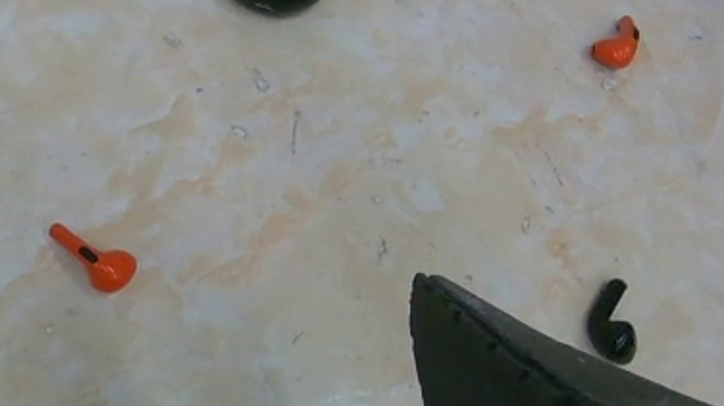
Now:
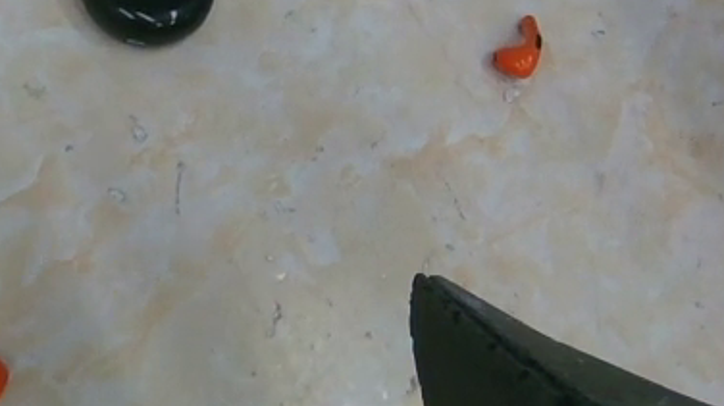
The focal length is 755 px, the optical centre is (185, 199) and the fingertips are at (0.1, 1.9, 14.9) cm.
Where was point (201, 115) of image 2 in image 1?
[317, 74]
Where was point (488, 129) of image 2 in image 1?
[587, 111]
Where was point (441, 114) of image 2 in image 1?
[541, 94]
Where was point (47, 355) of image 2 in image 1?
[170, 258]
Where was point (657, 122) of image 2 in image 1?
out of view
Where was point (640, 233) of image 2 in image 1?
out of view
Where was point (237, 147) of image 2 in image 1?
[349, 103]
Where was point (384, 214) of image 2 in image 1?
[485, 174]
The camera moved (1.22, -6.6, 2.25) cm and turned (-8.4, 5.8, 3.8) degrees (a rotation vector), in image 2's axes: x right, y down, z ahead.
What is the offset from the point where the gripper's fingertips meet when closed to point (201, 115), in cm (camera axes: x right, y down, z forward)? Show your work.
Same point in image 1: (317, 74)
Lens distortion: small
Without the rotation = (317, 74) rotated by (8.4, -5.8, -3.8) degrees = (230, -47)
Disparity in y = -47 - 115 = -162 px
Pixels from centre = -47 - 199 = -246 px
Depth = (focal length * move down - pixels from centre * move ahead) / disparity = (755 * (-6.6) - (-246) * 2.25) / (-162) = (-4983 - (-553.5)) / (-162) = -4429.5 / (-162) = 27.3 cm
Right of the camera = (x - centre x) * depth / focal length = (201 - 185) * 27.3 / 755 = 0.6 cm
Down from the camera = (y - centre y) * depth / focal length = (115 - 199) * 27.3 / 755 = -3.0 cm
From the fingertips = (right, down, depth) - fingertips = (0.6, -3.0, 27.3) - (0.1, 1.9, 14.9) = (0.5, -4.9, 12.4) cm
If I closed now, would that point be between the fingertips? no
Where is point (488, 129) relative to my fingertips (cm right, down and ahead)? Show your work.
Same point in image 1: (587, 111)
Lens distortion: small
Without the rotation = (587, 111) rotated by (8.4, -5.8, -3.8) degrees = (494, -21)
Disparity in y = -21 - 129 = -150 px
Pixels from centre = -21 - 199 = -220 px
Depth = (focal length * move down - pixels from centre * move ahead) / disparity = (755 * (-6.6) - (-220) * 2.25) / (-150) = (-4983 - (-495)) / (-150) = -4488 / (-150) = 29.9 cm
Right of the camera = (x - centre x) * depth / focal length = (488 - 185) * 29.9 / 755 = 12.0 cm
Down from the camera = (y - centre y) * depth / focal length = (129 - 199) * 29.9 / 755 = -2.8 cm
From the fingertips = (right, down, depth) - fingertips = (12.0, -2.8, 29.9) - (0.1, 1.9, 14.9) = (11.9, -4.7, 15.0) cm
If I closed now, would that point be between the fingertips? no
